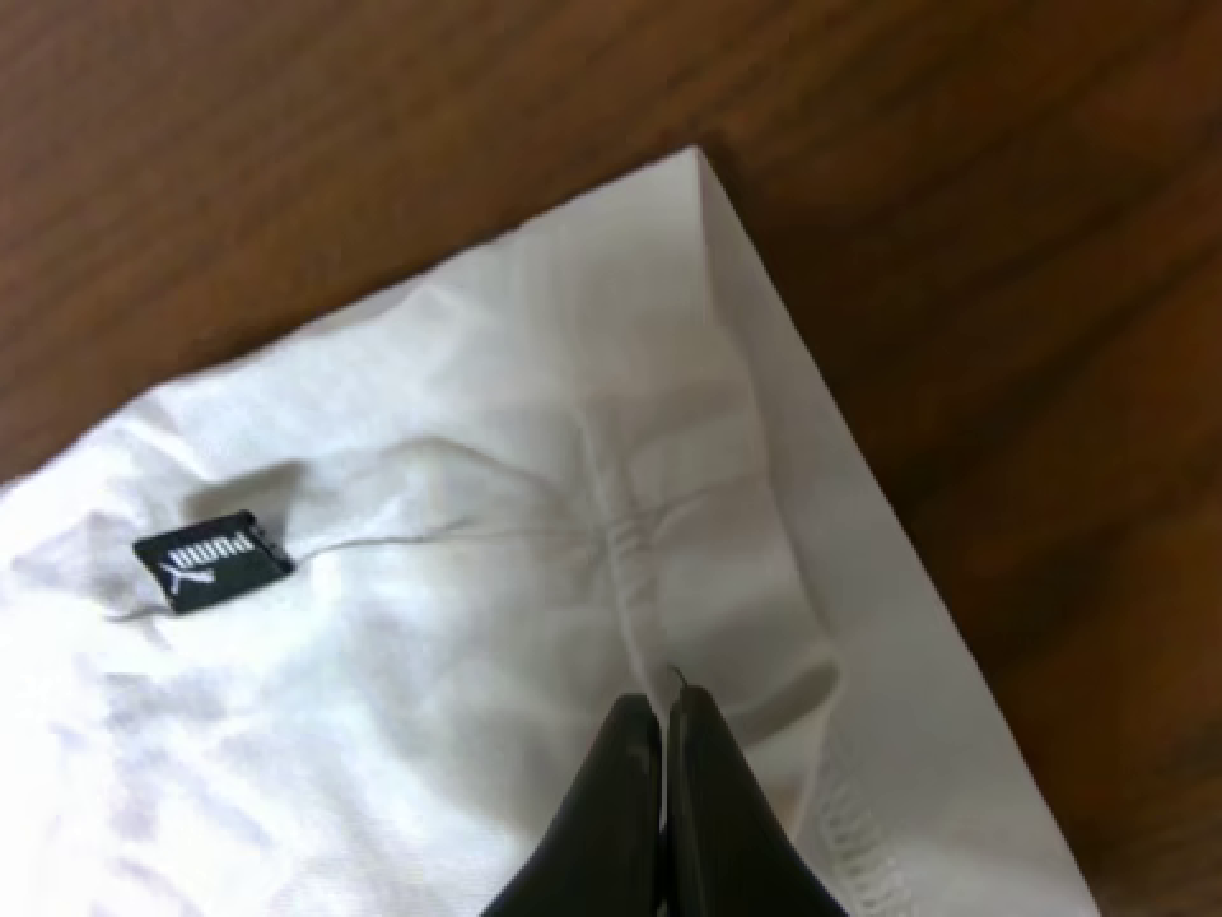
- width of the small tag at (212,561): 1.6cm
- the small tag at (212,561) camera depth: 11.1cm
